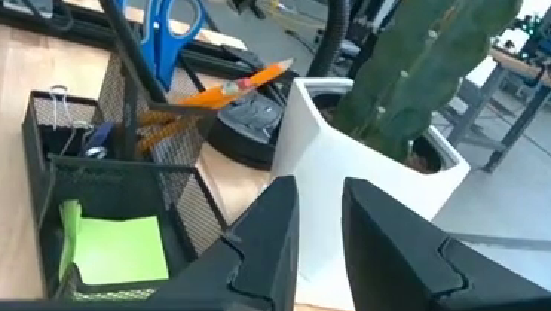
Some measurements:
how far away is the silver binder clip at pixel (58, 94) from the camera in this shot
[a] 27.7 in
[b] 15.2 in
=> [b] 15.2 in
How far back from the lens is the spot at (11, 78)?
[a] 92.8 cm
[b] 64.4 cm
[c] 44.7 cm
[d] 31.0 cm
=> [c] 44.7 cm
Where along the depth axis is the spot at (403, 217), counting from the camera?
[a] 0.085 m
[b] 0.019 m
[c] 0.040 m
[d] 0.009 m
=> [a] 0.085 m
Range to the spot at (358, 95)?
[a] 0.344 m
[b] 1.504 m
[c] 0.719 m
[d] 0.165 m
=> [a] 0.344 m
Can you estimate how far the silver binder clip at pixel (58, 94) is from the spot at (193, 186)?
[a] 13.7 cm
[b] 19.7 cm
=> [a] 13.7 cm
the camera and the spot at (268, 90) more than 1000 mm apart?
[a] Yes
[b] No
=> [b] No
